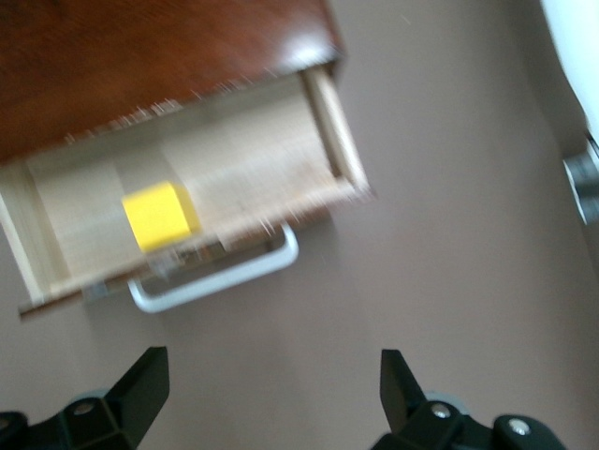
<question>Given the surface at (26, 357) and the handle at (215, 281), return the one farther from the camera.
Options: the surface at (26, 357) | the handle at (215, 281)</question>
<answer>the surface at (26, 357)</answer>
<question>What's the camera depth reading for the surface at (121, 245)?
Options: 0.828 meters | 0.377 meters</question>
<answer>0.377 meters</answer>
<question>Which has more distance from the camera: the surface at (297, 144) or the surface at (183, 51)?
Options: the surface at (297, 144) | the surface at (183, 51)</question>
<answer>the surface at (297, 144)</answer>
